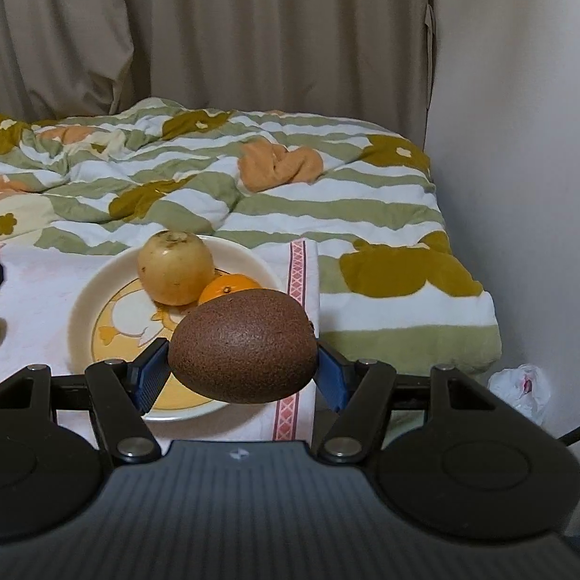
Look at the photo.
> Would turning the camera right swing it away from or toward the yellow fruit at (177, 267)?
Away from.
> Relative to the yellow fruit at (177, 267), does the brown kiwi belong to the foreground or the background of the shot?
The foreground.
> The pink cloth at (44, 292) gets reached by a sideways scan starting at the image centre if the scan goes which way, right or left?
Left.
